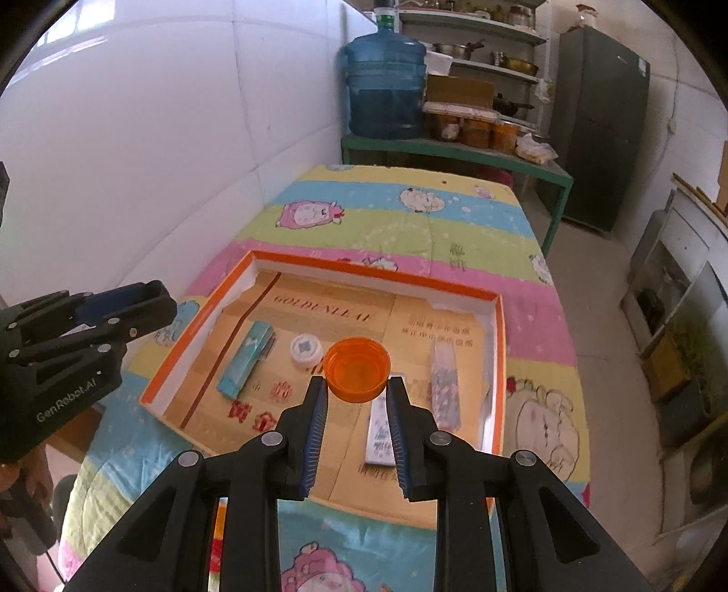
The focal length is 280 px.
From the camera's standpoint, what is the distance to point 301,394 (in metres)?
0.23

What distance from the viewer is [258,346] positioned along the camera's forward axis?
0.824 feet

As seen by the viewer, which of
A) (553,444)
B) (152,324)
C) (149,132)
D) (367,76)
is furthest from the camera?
(367,76)

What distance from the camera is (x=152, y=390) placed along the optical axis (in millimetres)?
205

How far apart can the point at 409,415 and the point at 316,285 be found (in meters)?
0.25

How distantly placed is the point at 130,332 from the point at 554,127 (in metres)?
2.21

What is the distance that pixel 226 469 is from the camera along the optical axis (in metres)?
0.07

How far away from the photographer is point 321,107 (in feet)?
2.06

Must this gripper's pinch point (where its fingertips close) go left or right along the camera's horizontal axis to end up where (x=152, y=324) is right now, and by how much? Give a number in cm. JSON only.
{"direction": "left", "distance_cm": 11.9}

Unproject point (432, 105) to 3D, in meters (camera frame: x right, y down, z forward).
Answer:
(0.245, -0.693, 0.734)

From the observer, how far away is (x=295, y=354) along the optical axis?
24.5 centimetres

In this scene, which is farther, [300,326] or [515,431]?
[300,326]

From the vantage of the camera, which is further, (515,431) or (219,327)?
(219,327)

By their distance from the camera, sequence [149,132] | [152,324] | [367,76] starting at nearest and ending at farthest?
[152,324] → [149,132] → [367,76]

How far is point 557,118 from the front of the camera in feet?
3.84

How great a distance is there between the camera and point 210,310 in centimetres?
27.8

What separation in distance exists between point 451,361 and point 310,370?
0.406 feet

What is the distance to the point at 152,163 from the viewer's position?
236 millimetres

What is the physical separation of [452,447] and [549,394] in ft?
0.73

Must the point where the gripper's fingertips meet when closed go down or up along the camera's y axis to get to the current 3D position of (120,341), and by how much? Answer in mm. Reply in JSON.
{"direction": "up", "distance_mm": 23}

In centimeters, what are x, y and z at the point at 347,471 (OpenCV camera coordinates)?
(-0.9, 12.2, 19.0)

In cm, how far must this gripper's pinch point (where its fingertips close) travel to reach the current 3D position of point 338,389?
1.5

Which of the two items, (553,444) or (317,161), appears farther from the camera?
(317,161)

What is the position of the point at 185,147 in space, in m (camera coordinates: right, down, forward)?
(-0.235, -0.223, 0.279)

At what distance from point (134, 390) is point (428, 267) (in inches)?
15.20

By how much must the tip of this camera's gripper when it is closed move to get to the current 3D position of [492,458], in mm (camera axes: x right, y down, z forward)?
(40, 9, -58)

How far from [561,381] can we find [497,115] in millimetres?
887
